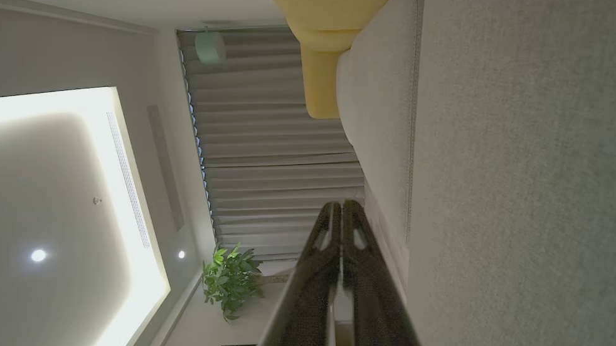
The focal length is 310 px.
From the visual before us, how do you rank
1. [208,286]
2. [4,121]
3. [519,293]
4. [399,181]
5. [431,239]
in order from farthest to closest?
[208,286] > [4,121] > [399,181] > [431,239] > [519,293]

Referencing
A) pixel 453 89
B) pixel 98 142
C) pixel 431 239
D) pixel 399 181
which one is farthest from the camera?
pixel 98 142

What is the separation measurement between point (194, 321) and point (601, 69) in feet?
12.902

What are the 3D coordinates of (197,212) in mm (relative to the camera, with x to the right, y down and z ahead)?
(-1427, 526, 4173)

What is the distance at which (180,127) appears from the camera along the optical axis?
3850 millimetres

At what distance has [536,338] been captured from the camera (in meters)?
0.152

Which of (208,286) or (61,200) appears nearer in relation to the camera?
(61,200)

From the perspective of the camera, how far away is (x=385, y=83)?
2.102ft

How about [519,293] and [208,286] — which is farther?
[208,286]

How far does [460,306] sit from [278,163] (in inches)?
148.64

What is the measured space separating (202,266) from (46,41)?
307.4 cm

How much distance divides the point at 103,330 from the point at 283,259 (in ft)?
7.071

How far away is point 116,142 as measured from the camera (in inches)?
118.69

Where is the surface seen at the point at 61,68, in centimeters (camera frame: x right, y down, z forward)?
(-178.2, -75.5, 239.2)

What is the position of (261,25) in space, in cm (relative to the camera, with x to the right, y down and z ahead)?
(-49.6, -161.2, 350.6)

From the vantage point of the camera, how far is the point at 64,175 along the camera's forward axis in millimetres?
2476

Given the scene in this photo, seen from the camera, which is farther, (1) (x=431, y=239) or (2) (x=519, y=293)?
(1) (x=431, y=239)

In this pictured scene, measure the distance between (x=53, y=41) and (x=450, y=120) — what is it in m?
2.958

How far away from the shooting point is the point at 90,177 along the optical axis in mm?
2729

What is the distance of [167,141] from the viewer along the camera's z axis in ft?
12.586

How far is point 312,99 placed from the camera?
3031 millimetres

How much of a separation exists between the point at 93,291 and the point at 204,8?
8.231 feet

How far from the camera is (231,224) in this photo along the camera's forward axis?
4266 mm
